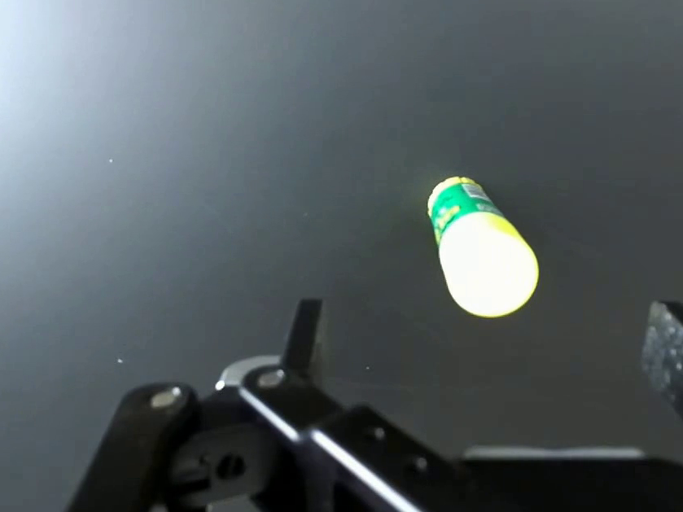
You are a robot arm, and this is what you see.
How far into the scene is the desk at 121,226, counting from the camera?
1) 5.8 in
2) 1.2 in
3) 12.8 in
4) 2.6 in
3
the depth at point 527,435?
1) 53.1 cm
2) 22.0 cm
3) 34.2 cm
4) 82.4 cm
3
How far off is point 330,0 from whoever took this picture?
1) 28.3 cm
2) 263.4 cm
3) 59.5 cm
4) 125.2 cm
1
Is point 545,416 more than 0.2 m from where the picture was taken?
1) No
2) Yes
2
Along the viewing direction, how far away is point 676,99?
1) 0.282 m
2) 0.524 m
1
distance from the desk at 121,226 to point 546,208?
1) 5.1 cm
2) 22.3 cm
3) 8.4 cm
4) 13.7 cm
2
